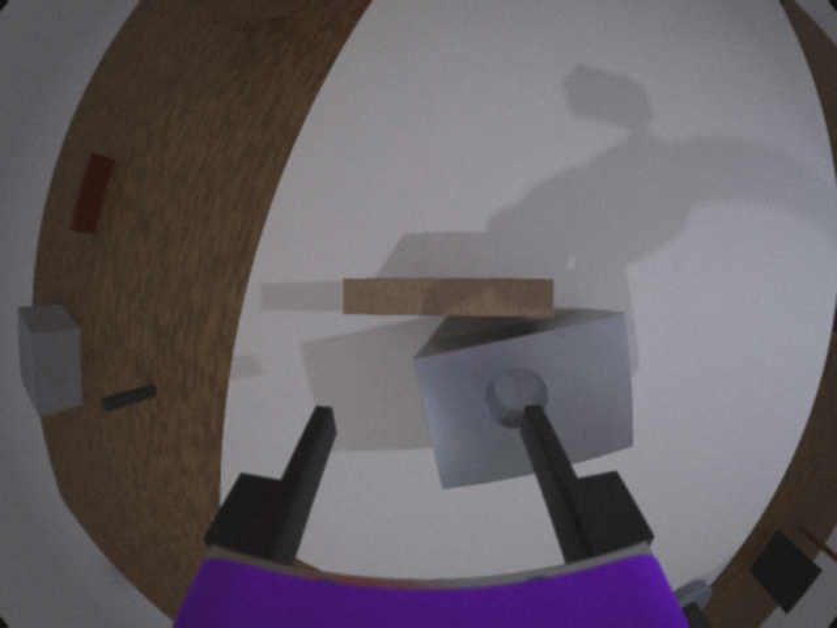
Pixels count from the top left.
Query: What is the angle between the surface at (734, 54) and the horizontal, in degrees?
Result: 0 deg
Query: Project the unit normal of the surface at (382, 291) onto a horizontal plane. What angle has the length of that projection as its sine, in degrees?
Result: 0 deg
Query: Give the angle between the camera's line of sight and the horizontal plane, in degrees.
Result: 81 deg
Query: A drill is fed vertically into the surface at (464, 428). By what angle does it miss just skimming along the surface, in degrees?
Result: 90 deg
